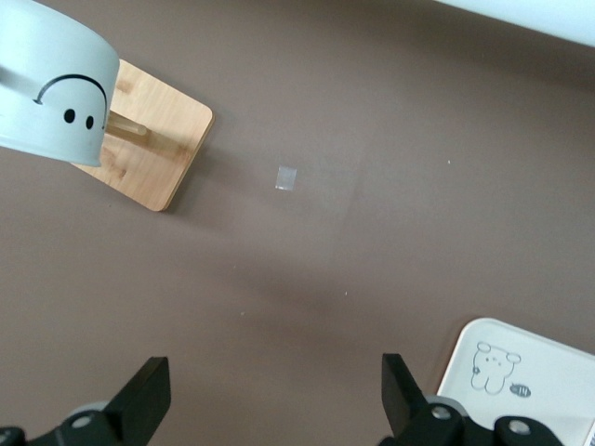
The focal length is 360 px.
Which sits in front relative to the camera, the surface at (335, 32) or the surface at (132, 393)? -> The surface at (132, 393)
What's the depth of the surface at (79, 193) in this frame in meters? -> 0.505 meters
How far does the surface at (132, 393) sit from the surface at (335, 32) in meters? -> 0.484 meters
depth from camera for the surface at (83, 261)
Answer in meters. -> 0.507 meters
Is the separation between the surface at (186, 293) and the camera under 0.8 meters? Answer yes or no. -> Yes
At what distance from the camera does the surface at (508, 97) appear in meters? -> 0.463 meters
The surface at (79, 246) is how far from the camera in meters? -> 0.507 meters
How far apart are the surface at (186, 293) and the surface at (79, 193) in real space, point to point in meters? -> 0.208 meters
